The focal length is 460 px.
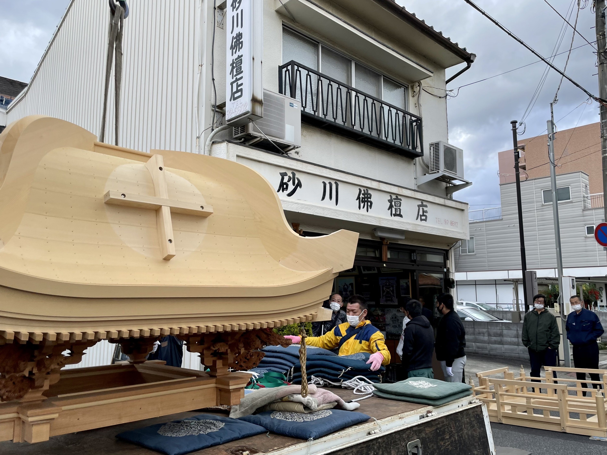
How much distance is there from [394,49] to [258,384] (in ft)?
25.8

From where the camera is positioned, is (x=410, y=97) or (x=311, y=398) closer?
(x=311, y=398)

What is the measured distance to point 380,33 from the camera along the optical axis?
9391mm

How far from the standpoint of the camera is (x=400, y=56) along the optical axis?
9.24 meters

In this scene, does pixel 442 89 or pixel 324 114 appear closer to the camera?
pixel 324 114

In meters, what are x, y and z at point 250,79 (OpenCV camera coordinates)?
(-0.69, -1.92, 6.00)

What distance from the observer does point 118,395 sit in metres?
2.27

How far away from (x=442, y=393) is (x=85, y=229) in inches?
112

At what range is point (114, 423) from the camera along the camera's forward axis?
224 cm

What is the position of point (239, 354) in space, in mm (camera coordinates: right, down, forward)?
(-397, 780, 2848)

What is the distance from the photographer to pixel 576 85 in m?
10.8

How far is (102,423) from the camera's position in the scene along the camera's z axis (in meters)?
2.19

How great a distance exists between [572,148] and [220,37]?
32.6 meters

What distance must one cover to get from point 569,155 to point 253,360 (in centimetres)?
3541

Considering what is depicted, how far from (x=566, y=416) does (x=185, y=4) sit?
26.4 feet

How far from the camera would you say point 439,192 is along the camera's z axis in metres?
10.5

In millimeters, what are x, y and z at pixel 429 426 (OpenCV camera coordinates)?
(887, 1406, 3261)

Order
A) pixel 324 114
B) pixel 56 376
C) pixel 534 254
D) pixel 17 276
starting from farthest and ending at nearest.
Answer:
pixel 534 254, pixel 324 114, pixel 56 376, pixel 17 276

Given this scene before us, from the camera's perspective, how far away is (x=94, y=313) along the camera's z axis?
1.98 meters

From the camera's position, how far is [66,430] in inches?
81.1

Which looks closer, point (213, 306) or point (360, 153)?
point (213, 306)

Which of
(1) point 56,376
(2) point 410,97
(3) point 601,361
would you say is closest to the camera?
(1) point 56,376

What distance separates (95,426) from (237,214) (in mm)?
1362
